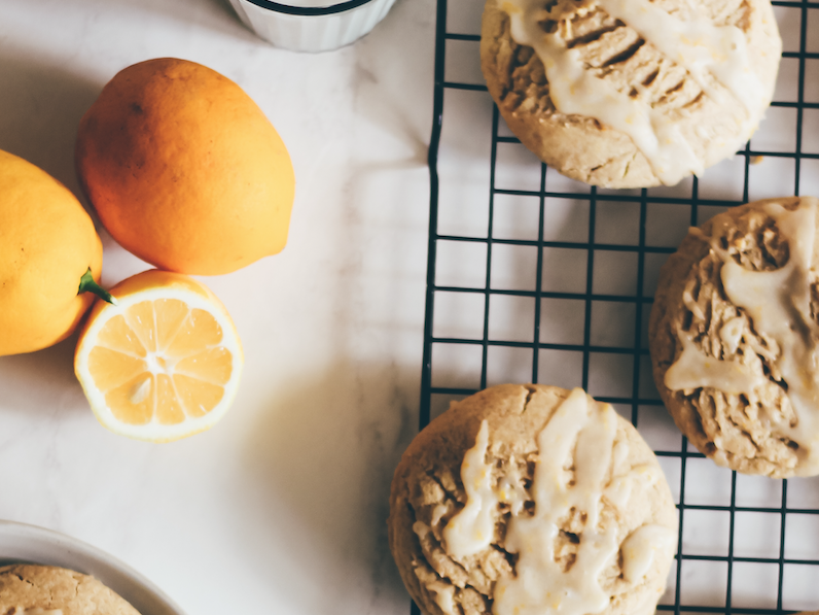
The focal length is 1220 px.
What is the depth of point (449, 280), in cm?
37.8
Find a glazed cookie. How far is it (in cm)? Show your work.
Pixel: (630, 48)
Edges: (481, 37), (779, 60)
Size in the image = √((779 − 481)² + (60 − 37)²) = 299 px
Actual size ≈ 8.5 cm
Distance = focal length × actual size ÷ size in the image = 1220 × 8.5 ÷ 299 = 34.7 cm
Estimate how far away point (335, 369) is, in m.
0.381
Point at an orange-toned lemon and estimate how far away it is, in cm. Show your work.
Pixel: (184, 168)
Edges: (104, 90), (273, 252)
Size in the image = √((273 − 104)² + (252 − 90)²) = 234 px
Actual size ≈ 6.5 cm
Distance = focal length × actual size ÷ size in the image = 1220 × 6.5 ÷ 234 = 33.9 cm
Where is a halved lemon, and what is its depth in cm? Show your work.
Pixel: (159, 357)
Edges: (142, 438), (175, 273)
Size in the image = √((175 − 142)² + (438 − 273)²) = 168 px
Actual size ≈ 4.8 cm
Distance = focal length × actual size ÷ size in the image = 1220 × 4.8 ÷ 168 = 34.9 cm
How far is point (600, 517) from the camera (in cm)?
34.5
